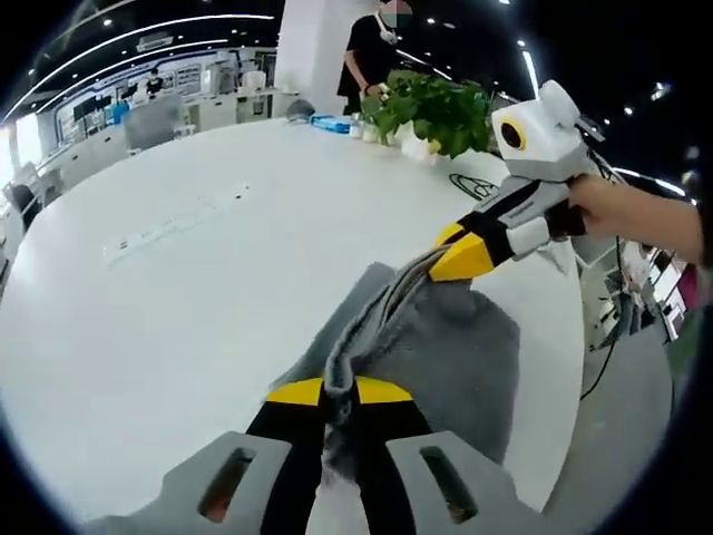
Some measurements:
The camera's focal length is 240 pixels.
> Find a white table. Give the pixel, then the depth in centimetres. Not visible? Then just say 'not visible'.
(201,291), 20.4 cm
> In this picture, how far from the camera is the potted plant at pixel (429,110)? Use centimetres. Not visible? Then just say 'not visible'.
About 46.7 cm
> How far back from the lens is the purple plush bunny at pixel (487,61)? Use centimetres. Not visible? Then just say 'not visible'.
not visible
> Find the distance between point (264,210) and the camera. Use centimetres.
About 31.6 cm
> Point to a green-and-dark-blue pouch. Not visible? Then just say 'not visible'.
not visible
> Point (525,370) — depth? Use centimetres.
About 19.8 cm
